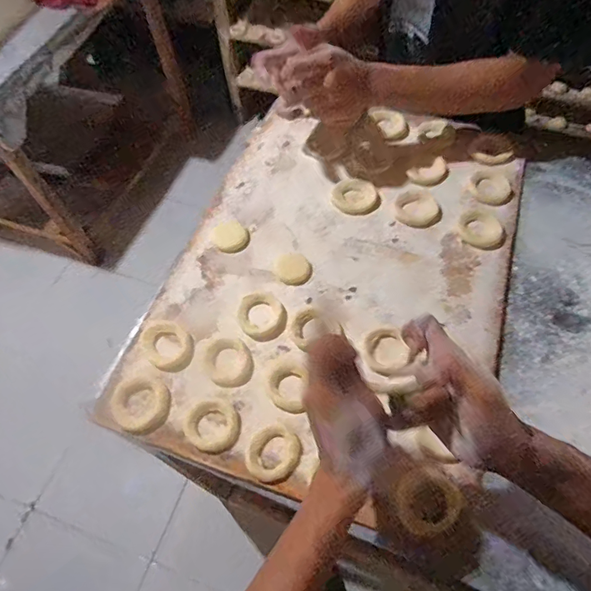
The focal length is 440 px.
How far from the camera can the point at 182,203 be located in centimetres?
198.3

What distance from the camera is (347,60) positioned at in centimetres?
58.0

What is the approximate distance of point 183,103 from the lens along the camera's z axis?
6.488 ft

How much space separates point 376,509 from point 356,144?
1.684ft

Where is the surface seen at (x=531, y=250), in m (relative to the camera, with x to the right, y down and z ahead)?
(0.327, -0.062, 0.601)

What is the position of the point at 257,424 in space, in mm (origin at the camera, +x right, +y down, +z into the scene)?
(-42, 143, 483)

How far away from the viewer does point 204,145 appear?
6.832ft

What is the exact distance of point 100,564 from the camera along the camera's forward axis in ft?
4.30

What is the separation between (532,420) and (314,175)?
438mm

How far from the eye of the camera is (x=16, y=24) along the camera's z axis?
1237mm

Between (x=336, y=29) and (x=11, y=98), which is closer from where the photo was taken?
(x=336, y=29)

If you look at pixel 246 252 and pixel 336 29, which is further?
pixel 336 29

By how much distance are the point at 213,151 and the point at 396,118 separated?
158.4 centimetres

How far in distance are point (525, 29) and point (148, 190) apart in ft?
5.38

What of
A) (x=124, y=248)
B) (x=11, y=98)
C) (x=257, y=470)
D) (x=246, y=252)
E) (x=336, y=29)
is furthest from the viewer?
(x=124, y=248)

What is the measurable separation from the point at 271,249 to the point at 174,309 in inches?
6.06

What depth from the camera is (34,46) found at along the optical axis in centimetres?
122.1

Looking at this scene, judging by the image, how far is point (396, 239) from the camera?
1.986ft

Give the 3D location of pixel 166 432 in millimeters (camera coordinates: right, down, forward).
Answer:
(-145, 154, 489)

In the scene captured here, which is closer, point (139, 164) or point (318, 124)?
point (318, 124)

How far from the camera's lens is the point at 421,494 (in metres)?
0.44

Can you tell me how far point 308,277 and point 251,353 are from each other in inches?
5.09

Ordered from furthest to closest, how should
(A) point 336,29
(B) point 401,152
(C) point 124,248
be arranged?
(C) point 124,248
(A) point 336,29
(B) point 401,152
